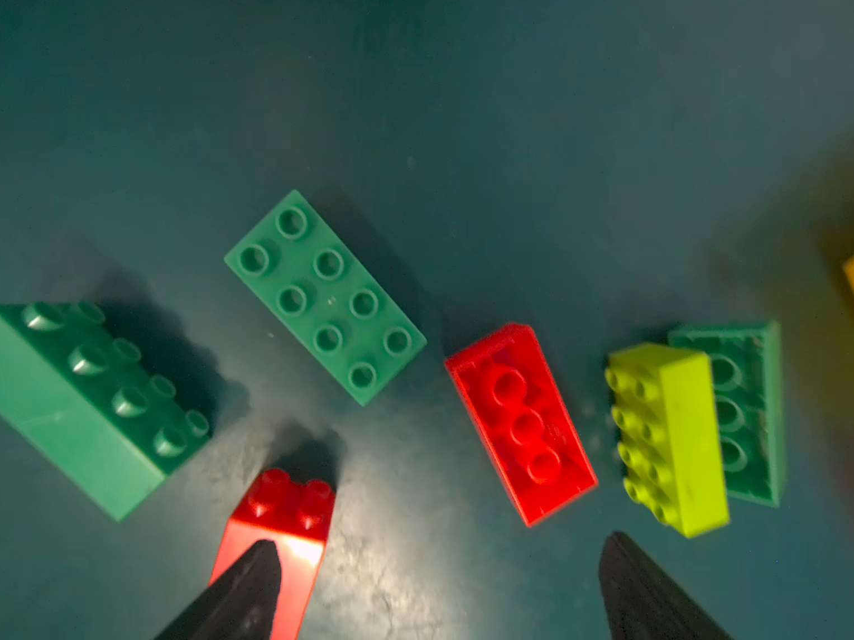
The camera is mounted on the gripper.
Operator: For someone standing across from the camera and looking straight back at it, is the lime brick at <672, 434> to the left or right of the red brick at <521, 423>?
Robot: left
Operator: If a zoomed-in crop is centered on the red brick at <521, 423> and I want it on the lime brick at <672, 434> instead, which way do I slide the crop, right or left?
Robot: right
